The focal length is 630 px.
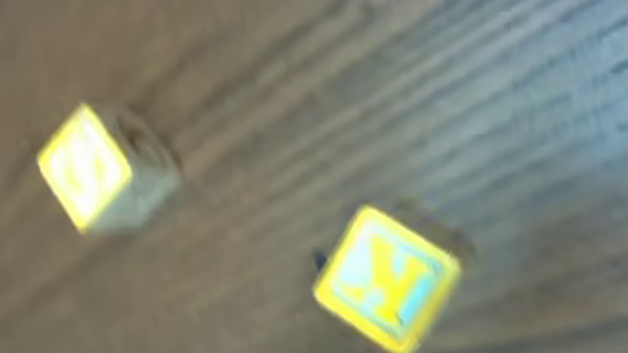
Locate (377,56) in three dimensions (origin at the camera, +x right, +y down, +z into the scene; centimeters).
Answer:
(1.9, -3.7, 20.1)

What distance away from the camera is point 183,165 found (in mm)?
226

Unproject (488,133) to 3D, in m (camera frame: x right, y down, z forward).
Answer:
(0.050, -0.012, 0.186)

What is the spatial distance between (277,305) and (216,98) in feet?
0.249

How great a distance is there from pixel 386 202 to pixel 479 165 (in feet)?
0.096

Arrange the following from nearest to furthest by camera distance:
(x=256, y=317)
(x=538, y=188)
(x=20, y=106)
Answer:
(x=538, y=188)
(x=256, y=317)
(x=20, y=106)

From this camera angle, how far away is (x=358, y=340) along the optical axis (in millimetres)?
197

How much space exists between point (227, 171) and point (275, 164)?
0.019m

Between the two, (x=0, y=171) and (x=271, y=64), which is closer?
(x=271, y=64)

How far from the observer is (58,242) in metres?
0.247

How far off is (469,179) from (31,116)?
17.9 centimetres

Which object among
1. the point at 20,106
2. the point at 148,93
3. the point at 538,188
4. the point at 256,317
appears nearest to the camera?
the point at 538,188

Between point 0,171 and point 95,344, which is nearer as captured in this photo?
point 95,344

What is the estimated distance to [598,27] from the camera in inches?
6.99

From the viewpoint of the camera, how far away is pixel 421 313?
16.2 centimetres

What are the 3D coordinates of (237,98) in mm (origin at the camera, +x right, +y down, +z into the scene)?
(-27, -27, 218)

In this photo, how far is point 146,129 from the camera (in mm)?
228

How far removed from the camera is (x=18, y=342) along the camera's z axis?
253 millimetres

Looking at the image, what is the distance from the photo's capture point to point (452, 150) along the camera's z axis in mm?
190

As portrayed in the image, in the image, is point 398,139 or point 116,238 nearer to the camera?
point 398,139

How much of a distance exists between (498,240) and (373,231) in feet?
0.137

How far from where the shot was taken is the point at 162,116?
0.230m
